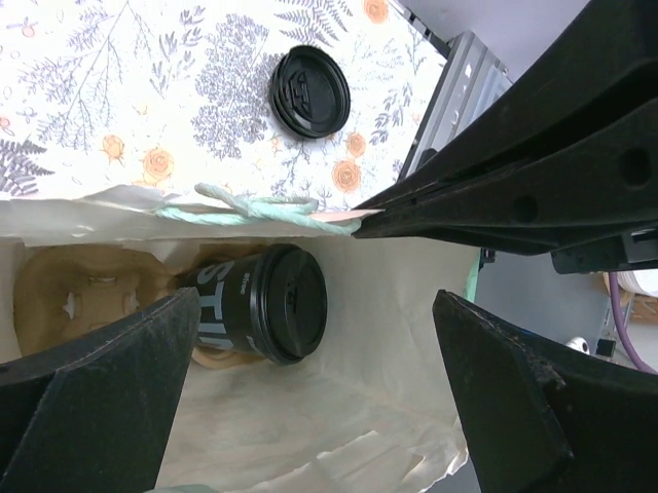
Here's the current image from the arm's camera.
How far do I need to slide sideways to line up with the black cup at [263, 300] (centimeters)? 3.7 left
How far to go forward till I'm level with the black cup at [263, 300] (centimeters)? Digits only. 6.2
